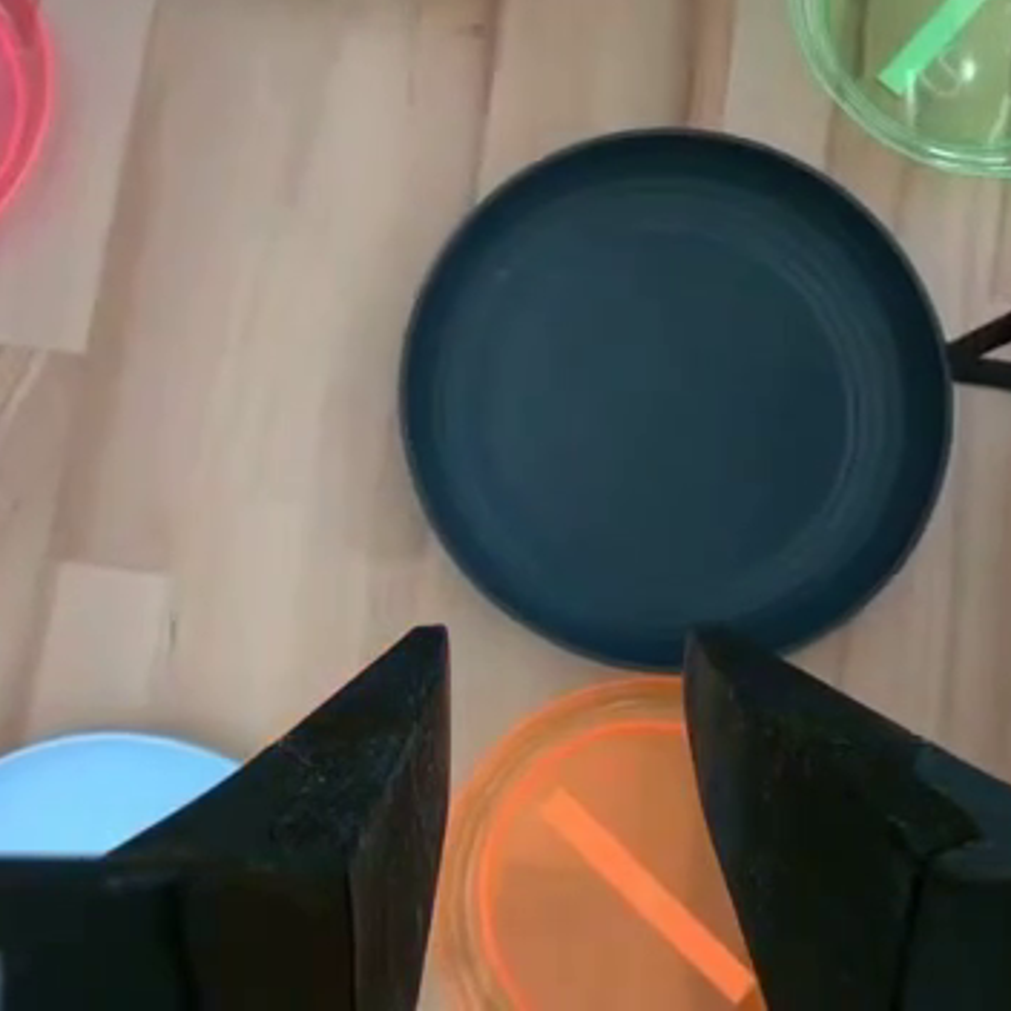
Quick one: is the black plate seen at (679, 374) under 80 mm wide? Nope.
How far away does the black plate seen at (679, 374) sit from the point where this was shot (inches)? Around 13.8 in.
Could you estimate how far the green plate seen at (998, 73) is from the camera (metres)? Around 0.375 m.
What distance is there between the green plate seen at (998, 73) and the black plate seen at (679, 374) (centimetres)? Around 18.7 cm.
